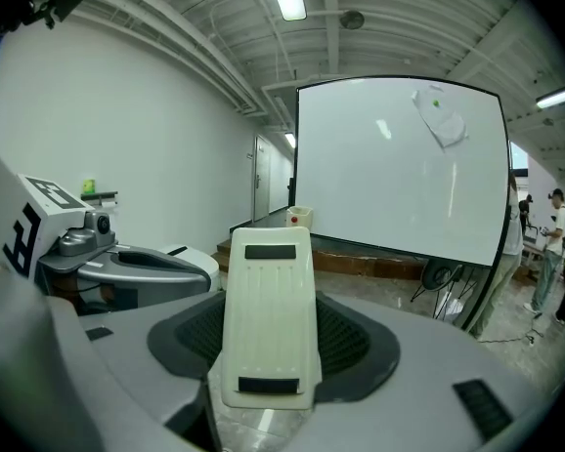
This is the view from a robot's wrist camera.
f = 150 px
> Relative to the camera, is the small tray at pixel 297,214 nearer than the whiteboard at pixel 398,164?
no
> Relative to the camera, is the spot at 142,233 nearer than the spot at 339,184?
no
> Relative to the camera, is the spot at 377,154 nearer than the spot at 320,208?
yes
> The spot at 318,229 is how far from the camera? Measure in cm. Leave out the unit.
84.3
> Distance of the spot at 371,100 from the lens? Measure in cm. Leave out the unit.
54.6
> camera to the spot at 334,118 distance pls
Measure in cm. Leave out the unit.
66.3
